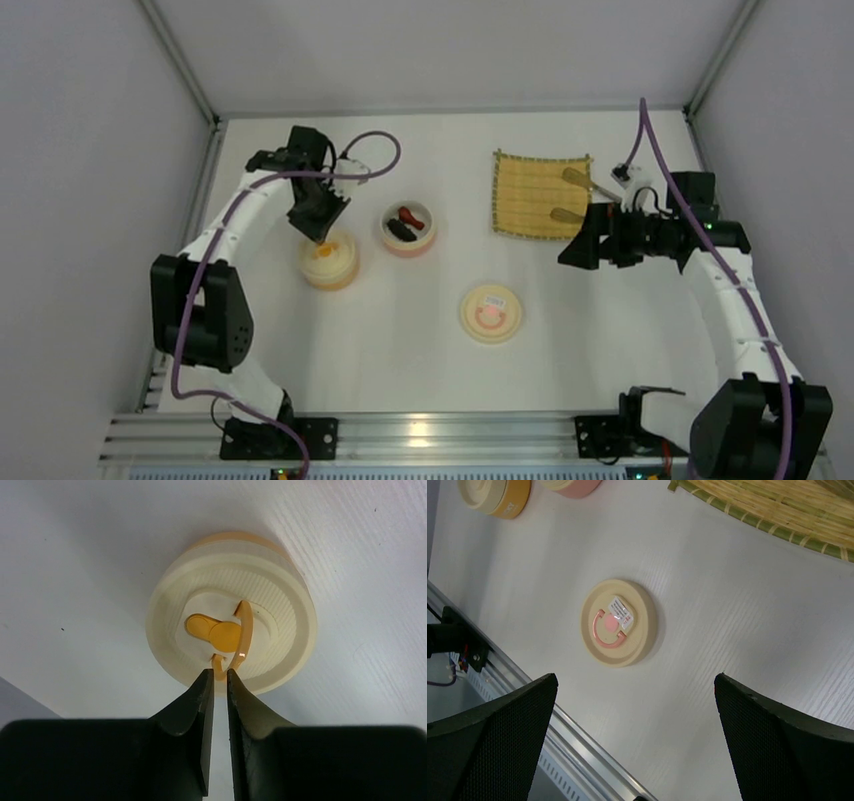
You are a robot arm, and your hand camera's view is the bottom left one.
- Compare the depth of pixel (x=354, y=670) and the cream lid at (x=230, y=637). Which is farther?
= pixel (x=354, y=670)
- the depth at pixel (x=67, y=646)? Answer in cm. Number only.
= 28.3
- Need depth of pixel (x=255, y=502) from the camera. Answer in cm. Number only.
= 18.7
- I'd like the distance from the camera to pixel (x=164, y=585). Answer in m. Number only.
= 0.167
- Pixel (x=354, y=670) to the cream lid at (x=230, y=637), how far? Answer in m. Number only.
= 0.156
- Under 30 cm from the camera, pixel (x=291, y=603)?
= yes
